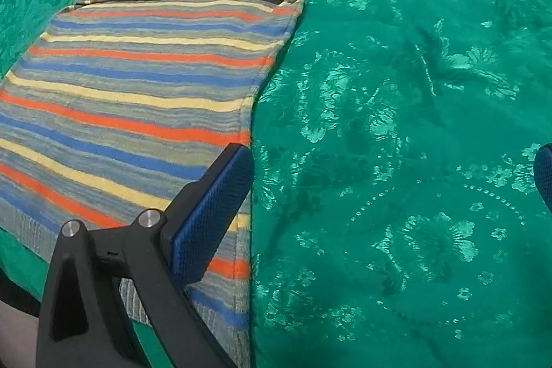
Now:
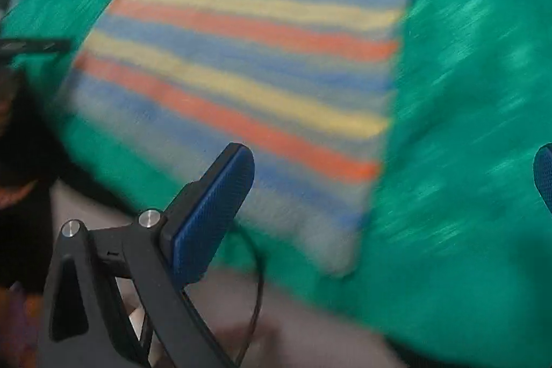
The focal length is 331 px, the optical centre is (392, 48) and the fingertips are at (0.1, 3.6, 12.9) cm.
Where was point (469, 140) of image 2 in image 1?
[343, 219]
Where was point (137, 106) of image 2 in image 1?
[29, 203]
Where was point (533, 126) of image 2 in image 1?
[412, 193]
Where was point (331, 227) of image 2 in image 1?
[222, 324]
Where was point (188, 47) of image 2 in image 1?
[62, 140]
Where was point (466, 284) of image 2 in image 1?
[374, 366]
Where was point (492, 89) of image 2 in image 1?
[361, 161]
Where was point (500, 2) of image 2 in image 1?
[360, 69]
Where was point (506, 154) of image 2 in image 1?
[385, 228]
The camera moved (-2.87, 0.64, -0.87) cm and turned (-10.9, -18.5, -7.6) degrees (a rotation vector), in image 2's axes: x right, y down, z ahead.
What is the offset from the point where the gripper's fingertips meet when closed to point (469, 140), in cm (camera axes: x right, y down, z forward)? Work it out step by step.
Match in image 1: (343, 219)
Lens distortion: too large to triangulate
Estimated depth: about 19.4 cm
Right of the camera: about 4.7 cm
Down from the camera: about 5.6 cm
Offset = (right, down, depth) - fingertips = (4.7, 5.6, 19.4) - (0.1, 3.6, 12.9) = (4.6, 2.0, 6.5) cm
Between the fingers? no
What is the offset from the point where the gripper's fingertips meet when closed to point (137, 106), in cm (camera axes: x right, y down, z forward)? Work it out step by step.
Match in image 1: (29, 203)
Lens distortion: too large to triangulate
Estimated depth: about 21.5 cm
Right of the camera: about -21.6 cm
Down from the camera: about 4.9 cm
Offset = (right, down, depth) - fingertips = (-21.6, 4.9, 21.5) - (0.1, 3.6, 12.9) = (-21.7, 1.3, 8.6) cm
Between the fingers? no
